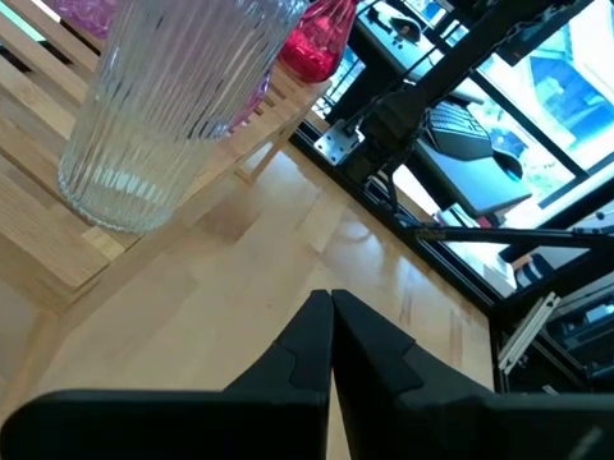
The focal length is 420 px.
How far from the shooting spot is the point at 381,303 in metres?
0.569

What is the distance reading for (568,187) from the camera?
332.3 centimetres

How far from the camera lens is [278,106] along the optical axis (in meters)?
0.343

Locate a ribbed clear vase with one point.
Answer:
(170, 104)

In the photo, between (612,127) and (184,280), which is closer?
(184,280)

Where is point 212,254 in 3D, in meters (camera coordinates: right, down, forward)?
(-0.100, 0.026, 0.433)

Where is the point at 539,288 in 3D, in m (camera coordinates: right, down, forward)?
(0.383, 0.096, 0.698)

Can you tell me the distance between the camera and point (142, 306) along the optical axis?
345mm

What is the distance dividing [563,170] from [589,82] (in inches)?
25.63

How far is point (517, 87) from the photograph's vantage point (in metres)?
3.294

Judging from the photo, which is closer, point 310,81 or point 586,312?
point 310,81

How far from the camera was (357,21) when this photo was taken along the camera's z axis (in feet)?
2.918

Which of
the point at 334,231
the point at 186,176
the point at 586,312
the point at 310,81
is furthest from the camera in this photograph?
the point at 586,312

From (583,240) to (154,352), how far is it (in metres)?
0.623

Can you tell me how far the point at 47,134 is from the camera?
7.11 inches

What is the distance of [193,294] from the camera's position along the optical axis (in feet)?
1.266

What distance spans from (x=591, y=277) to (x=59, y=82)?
0.737m

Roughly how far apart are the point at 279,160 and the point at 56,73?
0.436m
